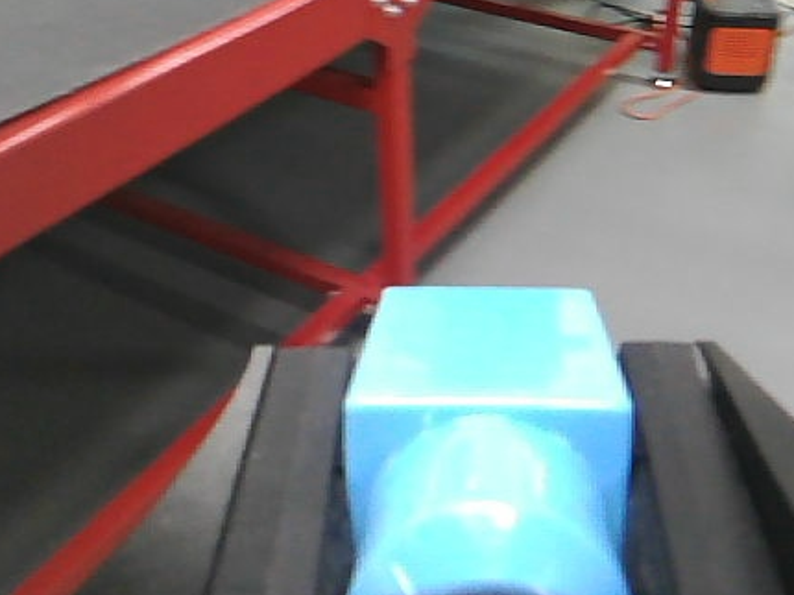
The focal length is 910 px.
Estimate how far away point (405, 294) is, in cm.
12.2
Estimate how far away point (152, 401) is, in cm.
159.1
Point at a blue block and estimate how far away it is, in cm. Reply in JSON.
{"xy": [482, 372], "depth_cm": 10.2}
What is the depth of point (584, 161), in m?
2.320
